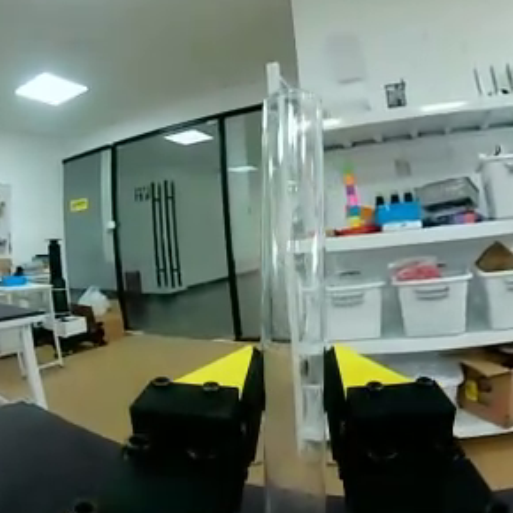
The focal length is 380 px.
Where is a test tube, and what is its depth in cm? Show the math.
Position in the image: (283, 147)
Opposite edges: (262, 344), (324, 344)
Size in pixels = 324 - 262 = 62 px
True size ≈ 1.6 cm
Depth = focal length * true size / size in pixels = 380 * 1.6 / 62 = 9.8 cm
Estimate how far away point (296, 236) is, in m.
0.095
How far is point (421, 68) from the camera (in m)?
1.802
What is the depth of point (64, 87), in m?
3.082
